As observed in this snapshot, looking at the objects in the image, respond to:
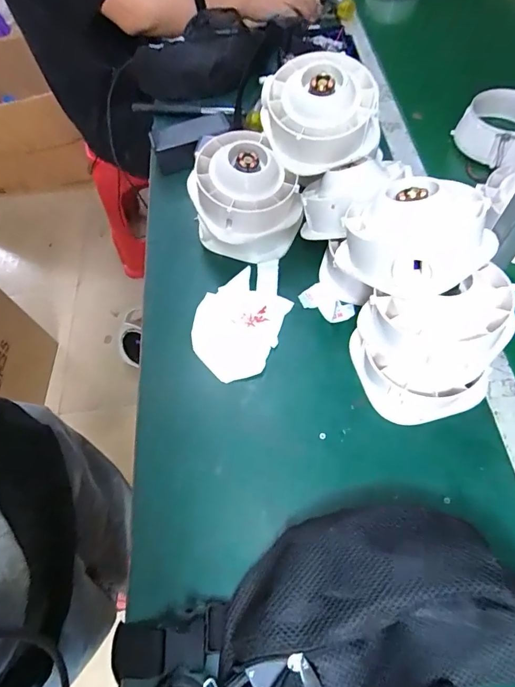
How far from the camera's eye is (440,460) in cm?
43.3

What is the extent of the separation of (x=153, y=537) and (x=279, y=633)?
0.492ft

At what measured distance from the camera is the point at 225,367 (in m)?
0.50

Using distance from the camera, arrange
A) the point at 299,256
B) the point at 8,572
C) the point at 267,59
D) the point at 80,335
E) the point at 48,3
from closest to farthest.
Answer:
the point at 8,572, the point at 299,256, the point at 267,59, the point at 48,3, the point at 80,335

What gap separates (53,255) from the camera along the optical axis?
1737 mm

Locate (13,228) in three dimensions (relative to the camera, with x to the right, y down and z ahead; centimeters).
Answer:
(-102.0, -48.4, 174.4)

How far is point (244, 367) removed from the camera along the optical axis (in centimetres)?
50.0

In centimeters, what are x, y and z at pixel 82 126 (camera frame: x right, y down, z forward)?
(-44.7, -55.6, 106.0)

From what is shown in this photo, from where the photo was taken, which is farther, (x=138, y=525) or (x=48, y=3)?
(x=48, y=3)

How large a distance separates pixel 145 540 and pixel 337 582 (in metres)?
0.19

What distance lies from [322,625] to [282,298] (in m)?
0.35

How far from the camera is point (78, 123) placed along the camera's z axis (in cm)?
105.8

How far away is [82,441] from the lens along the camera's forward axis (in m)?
0.75

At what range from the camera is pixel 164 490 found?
42.7 centimetres

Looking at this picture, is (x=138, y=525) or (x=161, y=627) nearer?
(x=161, y=627)

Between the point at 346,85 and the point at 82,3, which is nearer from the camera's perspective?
the point at 346,85

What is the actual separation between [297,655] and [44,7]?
3.666 feet

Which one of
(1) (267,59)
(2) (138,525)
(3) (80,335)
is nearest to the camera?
(2) (138,525)

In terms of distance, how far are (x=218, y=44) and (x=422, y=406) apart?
0.70 metres

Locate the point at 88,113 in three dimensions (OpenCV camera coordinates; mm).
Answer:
(-412, -563, 1013)

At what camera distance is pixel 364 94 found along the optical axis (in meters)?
0.49

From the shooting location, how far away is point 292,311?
53.2 centimetres

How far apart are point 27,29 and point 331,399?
100.8cm
